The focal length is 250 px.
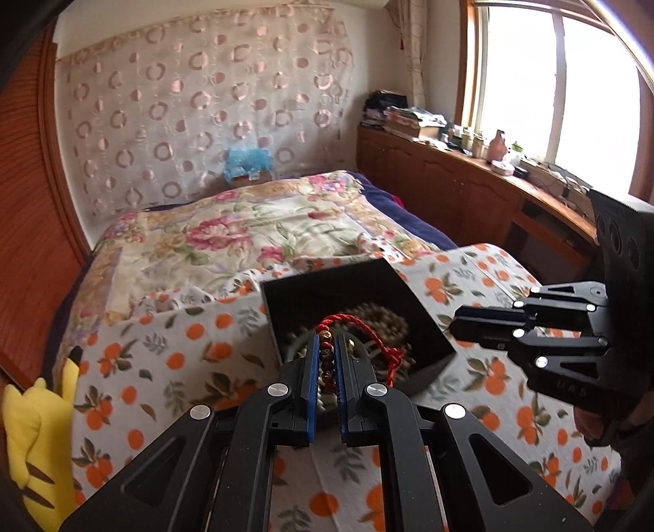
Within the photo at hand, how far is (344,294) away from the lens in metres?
0.25

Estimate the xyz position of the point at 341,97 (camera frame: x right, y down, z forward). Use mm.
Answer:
(115, -1472, 1653)

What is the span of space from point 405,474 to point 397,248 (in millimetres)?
861

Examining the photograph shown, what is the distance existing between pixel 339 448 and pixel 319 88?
6.947ft

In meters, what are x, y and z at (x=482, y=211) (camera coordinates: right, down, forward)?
(0.861, -0.376, 1.171)

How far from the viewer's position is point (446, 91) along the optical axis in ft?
4.50

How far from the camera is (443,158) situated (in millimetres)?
1286

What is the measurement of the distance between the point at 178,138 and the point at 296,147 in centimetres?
93.4

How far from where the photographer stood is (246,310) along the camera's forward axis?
265 mm

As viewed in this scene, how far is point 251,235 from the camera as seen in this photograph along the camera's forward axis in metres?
0.90

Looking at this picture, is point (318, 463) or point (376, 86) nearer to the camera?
point (318, 463)

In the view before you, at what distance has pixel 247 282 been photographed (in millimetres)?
662

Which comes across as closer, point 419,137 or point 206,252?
point 206,252

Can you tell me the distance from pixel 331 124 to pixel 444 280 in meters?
1.94

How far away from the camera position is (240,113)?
4.868ft

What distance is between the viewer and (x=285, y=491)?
13.6 centimetres

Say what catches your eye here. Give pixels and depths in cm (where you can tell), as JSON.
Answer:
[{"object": "red cord bracelet", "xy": [368, 332]}, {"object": "yellow plush toy", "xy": [37, 430]}, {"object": "wooden cabinet", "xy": [450, 184], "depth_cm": 131.7}, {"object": "floral quilt", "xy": [245, 233], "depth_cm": 92.0}, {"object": "black box", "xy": [422, 314], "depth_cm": 20.5}]

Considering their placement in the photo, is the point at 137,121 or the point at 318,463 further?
the point at 137,121
